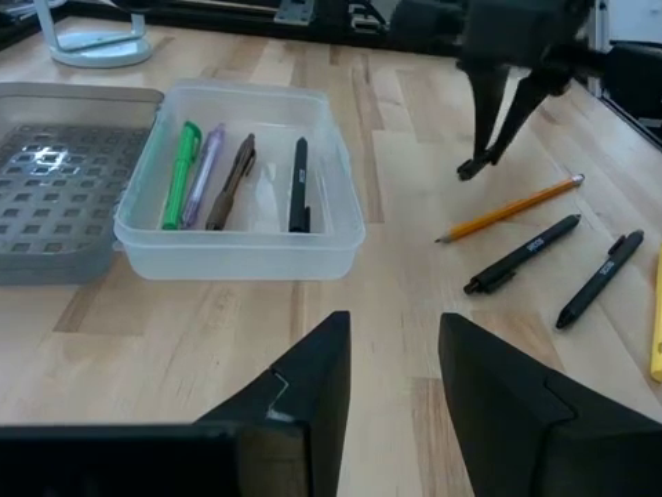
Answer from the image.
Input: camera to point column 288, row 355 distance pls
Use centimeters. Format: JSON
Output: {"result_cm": 8.0}
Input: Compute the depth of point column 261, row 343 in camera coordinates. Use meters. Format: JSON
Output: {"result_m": 0.242}
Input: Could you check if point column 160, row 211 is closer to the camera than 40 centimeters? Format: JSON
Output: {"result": true}
